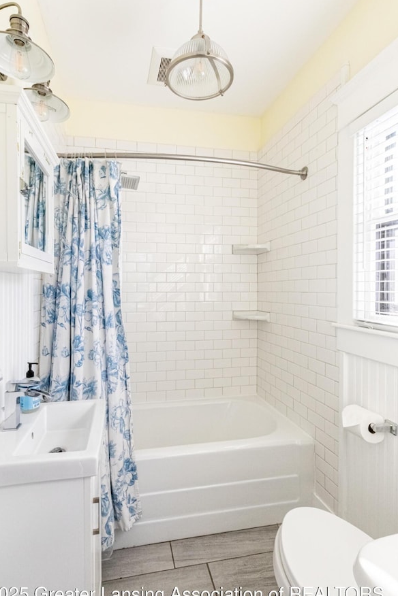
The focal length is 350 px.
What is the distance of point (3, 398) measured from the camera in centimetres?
148

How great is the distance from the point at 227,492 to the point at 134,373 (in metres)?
1.16

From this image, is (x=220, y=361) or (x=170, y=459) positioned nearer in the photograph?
(x=170, y=459)

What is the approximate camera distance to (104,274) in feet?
6.20

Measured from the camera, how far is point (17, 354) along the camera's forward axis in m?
1.65

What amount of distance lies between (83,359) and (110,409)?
30 centimetres

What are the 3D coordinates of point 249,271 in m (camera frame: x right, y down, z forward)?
(0.44, -0.23, 3.02)

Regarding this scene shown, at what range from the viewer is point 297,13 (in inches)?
71.9

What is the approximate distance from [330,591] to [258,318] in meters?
1.92

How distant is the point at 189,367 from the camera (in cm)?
290

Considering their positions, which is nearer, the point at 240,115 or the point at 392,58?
the point at 392,58

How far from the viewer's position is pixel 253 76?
7.82 feet

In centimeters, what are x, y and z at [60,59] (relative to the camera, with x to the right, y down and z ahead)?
(-87, -150, 222)

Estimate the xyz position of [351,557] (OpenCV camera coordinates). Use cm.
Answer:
(51, 86, 116)

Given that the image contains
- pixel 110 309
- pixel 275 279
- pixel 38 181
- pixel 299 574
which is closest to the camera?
pixel 299 574

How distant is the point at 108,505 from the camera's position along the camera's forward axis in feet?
5.83

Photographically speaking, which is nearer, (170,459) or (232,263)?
(170,459)

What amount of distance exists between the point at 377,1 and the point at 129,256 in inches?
82.0

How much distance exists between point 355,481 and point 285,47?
8.06 feet

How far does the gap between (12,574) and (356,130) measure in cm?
222

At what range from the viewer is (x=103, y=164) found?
6.44 ft

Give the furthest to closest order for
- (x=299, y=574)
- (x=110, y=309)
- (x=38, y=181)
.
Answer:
(x=110, y=309)
(x=38, y=181)
(x=299, y=574)

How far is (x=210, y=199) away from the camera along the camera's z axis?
9.58ft
